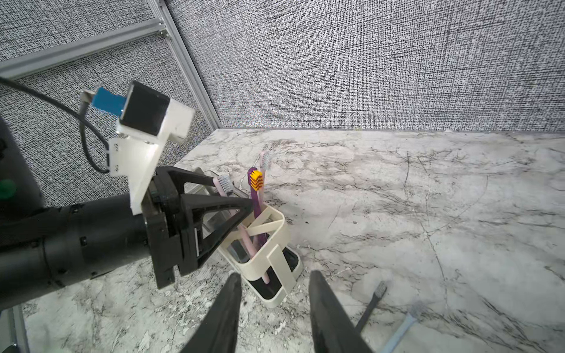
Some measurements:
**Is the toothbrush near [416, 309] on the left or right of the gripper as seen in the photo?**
Right.

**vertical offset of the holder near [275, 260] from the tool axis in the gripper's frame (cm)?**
12 centimetres down.

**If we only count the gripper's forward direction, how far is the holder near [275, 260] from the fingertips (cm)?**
~12 centimetres.

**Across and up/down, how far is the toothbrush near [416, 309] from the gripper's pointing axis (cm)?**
17 centimetres right and 16 centimetres down.

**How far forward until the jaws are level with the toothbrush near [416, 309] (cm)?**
~9 centimetres.

